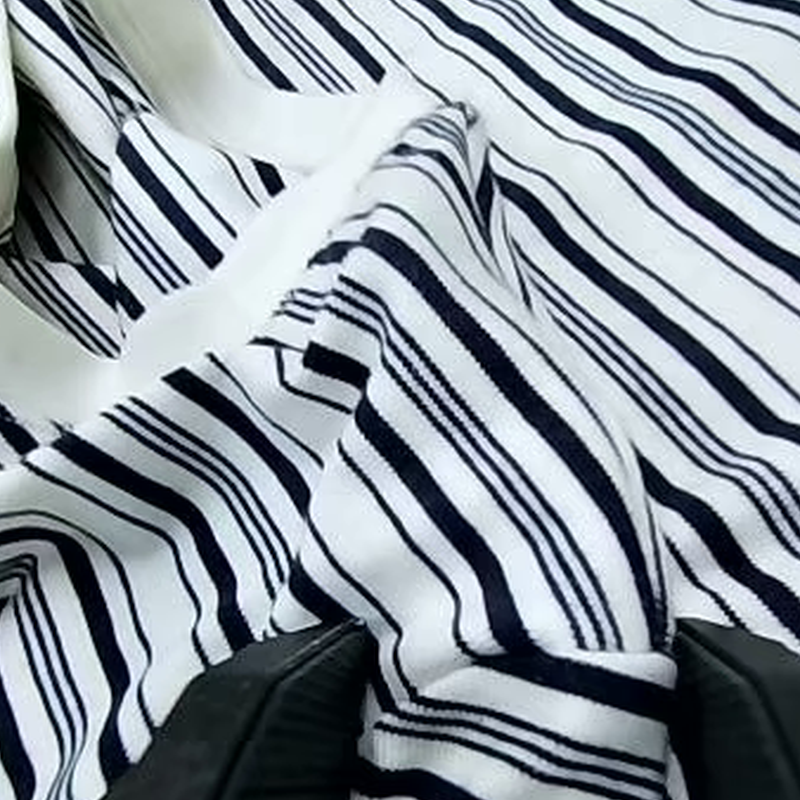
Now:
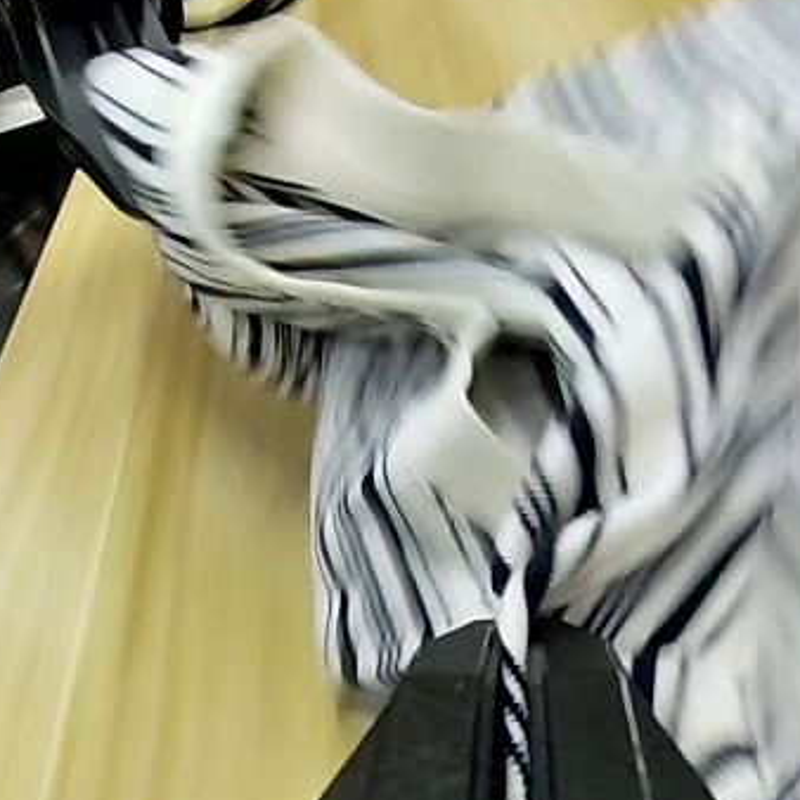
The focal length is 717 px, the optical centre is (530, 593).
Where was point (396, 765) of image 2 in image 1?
on the gripper
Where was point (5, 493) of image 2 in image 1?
out of view
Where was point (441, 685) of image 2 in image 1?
on the gripper
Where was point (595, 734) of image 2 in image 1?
on the gripper
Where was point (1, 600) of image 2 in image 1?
out of view
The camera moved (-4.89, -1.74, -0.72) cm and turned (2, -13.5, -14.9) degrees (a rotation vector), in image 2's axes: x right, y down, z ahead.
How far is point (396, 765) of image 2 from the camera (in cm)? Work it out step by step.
Same point in image 1: it moves with the camera, so can't triangulate
Depth by eye ≈ 6.5 cm
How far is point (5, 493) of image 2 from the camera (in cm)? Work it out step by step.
Same point in image 1: out of view, so can't triangulate
Depth by eye ≈ 26.2 cm
